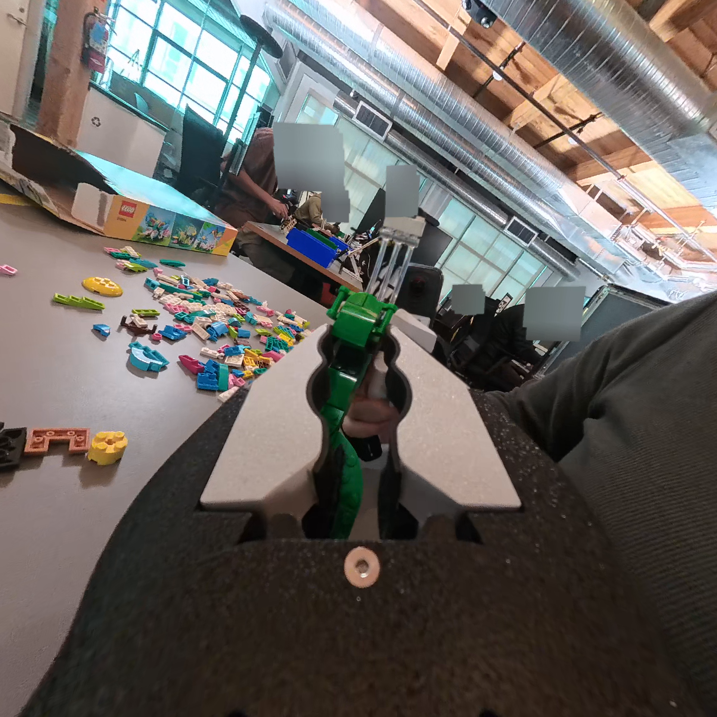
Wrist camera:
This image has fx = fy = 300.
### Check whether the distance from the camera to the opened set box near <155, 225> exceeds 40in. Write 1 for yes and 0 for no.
0

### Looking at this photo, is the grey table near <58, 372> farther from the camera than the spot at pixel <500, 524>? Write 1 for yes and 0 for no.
1

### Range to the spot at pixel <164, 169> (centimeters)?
about 442.0cm

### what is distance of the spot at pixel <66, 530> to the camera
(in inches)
about 5.3in

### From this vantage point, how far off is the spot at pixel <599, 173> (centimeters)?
about 392.4cm

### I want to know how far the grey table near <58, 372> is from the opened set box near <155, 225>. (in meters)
about 0.358m

